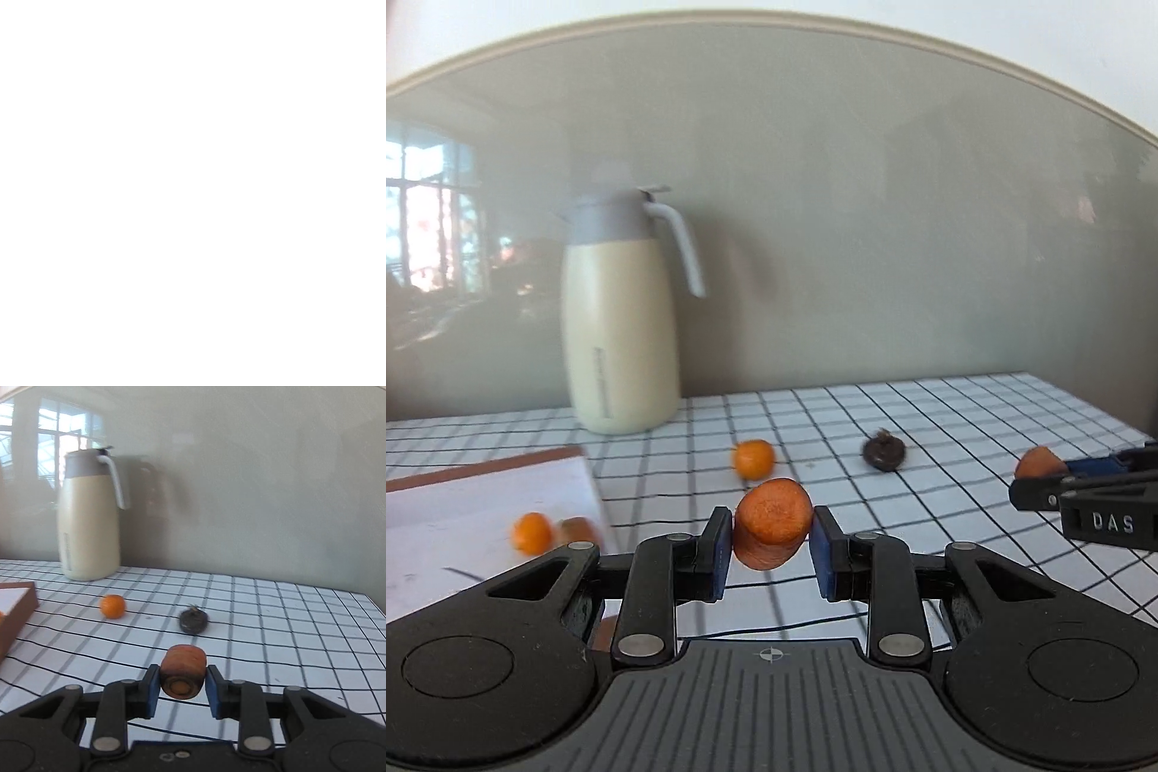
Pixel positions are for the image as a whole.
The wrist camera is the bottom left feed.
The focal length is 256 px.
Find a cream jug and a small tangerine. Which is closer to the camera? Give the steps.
Cream jug: pixel (90, 515), depth ≈ 44.9 cm
Small tangerine: pixel (113, 606), depth ≈ 37.0 cm
Compare the depths: 37.0 < 44.9
Answer: small tangerine
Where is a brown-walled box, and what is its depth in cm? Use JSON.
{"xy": [17, 604], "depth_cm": 32.8}
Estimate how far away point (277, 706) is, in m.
0.086
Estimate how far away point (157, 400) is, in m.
0.428
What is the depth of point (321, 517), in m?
0.481
